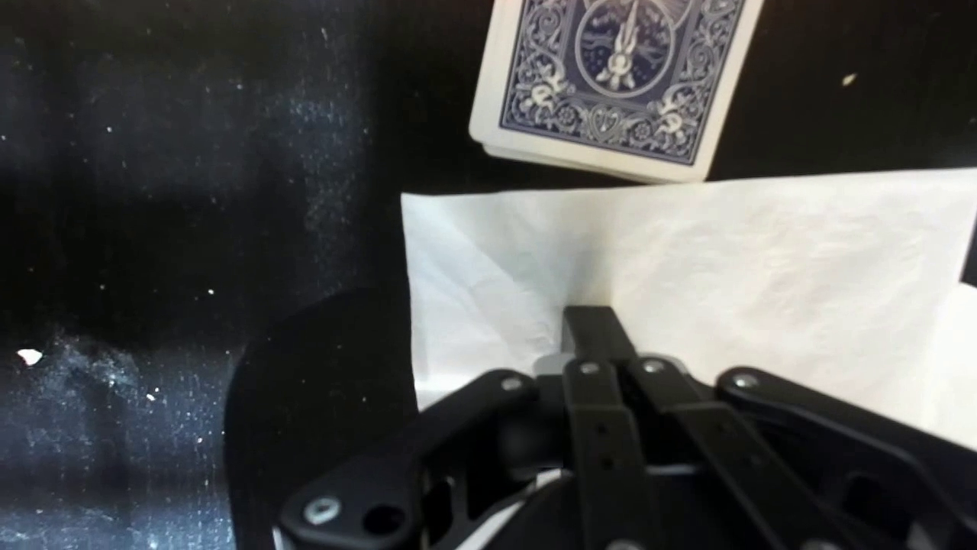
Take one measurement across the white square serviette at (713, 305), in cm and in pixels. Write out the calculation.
Actual span ≈ 16.3 cm
Endpoints: (412, 317), (945, 297)
Span in the image = √((945 − 412)² + (317 − 297)²) = 533 px
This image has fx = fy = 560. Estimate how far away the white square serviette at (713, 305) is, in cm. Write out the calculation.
Distance = focal length × actual span / span in the image = 560 × 16.3 / 533 = 17.1 cm
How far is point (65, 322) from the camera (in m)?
0.163
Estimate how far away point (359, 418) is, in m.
0.178
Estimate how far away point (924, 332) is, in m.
0.176
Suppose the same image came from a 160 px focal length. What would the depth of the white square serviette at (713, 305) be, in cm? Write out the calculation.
Distance = focal length × actual span / span in the image = 160 × 16.3 / 533 = 4.9 cm
